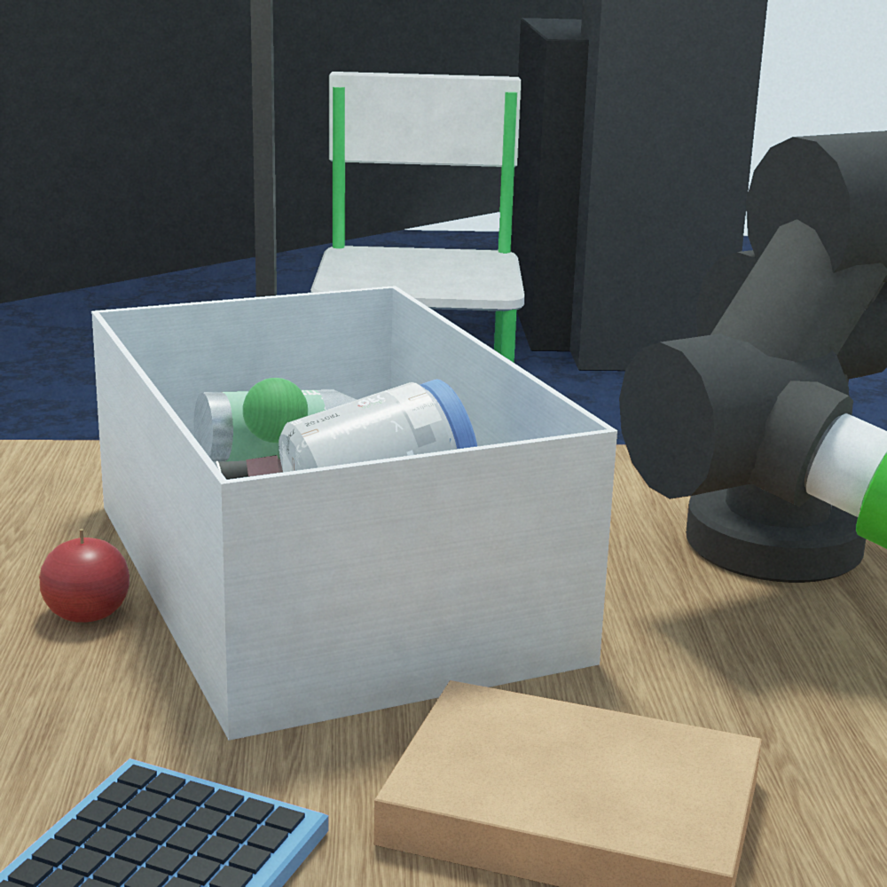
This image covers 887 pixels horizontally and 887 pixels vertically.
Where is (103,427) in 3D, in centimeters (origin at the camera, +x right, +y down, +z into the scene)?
(-27.4, -1.3, 116.0)

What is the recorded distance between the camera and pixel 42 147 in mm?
4415

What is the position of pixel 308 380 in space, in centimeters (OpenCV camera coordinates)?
(-11.6, -5.4, 123.7)

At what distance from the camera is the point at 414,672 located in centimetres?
92.1

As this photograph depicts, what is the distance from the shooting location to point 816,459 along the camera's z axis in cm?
94.9

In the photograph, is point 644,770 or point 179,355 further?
point 179,355

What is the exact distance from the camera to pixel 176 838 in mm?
762

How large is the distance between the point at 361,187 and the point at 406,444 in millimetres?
4550

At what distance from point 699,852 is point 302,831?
0.691ft

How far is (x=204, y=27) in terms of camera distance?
470.8cm

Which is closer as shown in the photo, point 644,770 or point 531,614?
point 644,770

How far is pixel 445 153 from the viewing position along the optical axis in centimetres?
322.1

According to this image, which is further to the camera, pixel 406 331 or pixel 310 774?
pixel 406 331

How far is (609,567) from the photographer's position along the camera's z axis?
1125mm

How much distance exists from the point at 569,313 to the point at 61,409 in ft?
4.722

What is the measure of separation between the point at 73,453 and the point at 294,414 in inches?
15.43

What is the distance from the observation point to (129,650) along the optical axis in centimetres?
98.2
